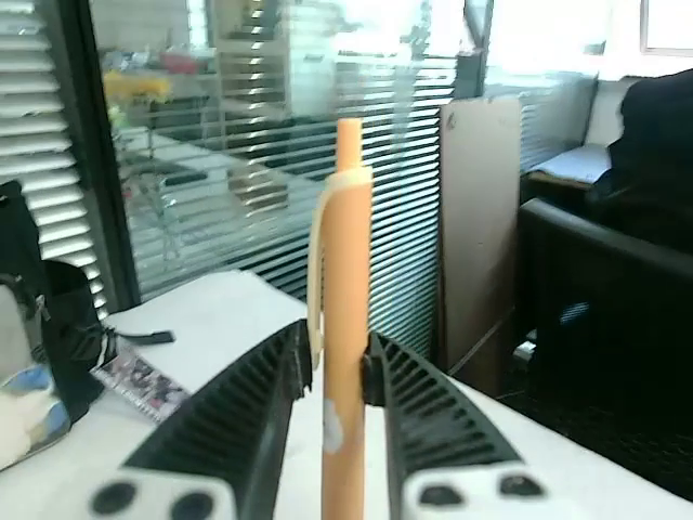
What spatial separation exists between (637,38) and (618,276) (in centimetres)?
193.1

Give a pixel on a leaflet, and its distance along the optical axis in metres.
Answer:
(142,379), 0.531 metres

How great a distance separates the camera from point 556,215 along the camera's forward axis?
635 millimetres

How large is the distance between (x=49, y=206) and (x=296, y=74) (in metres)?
0.46

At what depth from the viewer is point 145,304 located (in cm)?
72.5

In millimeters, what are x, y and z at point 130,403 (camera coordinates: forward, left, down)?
(531, 247, 155)

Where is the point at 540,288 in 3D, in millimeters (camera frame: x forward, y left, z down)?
(725, -271, 42)

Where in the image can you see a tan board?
(482, 217)

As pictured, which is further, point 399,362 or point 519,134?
point 519,134

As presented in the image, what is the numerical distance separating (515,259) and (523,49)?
0.76 metres

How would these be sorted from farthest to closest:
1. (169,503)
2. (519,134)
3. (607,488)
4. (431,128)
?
(519,134) → (431,128) → (607,488) → (169,503)

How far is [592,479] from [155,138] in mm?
682

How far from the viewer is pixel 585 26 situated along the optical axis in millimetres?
1845

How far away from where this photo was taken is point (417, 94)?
1151 mm

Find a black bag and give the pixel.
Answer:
(48,314)

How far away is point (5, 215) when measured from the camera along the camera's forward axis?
1.348 ft

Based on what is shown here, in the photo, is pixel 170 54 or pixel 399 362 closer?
pixel 399 362

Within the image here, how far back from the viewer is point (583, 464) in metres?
0.48

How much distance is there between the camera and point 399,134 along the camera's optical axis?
1.14 metres

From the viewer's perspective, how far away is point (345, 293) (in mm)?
122

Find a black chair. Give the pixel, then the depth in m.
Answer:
(606, 326), 0.672 m
